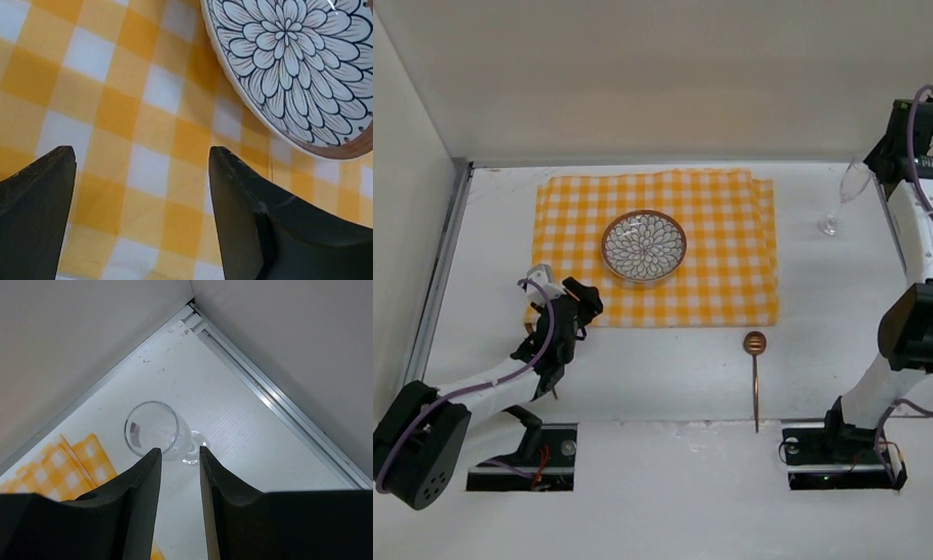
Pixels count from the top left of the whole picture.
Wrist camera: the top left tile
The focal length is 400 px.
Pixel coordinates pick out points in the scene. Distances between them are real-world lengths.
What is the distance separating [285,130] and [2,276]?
0.693 ft

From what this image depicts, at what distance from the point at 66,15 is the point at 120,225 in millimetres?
114

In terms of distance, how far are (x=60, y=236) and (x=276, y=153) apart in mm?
183

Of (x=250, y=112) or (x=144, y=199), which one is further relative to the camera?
(x=250, y=112)

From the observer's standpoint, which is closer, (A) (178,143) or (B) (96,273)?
(B) (96,273)

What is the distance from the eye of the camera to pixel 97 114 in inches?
8.22

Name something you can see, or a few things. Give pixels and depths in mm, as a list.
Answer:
- plate (298, 25): 316 mm

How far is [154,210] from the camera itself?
0.706ft

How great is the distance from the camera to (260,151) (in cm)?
27.2

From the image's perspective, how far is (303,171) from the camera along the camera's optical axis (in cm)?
29.3

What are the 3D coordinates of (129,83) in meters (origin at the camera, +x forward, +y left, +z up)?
(0.223, 0.032, 0.032)

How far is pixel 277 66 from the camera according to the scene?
0.960 feet

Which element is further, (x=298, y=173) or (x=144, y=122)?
(x=298, y=173)

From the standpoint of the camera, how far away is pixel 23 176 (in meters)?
0.107

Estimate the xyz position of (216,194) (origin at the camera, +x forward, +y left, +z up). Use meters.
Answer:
(0.140, -0.010, -0.019)

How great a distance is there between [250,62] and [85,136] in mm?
131

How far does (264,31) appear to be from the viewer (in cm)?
29.2

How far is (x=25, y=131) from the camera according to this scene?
0.605 ft
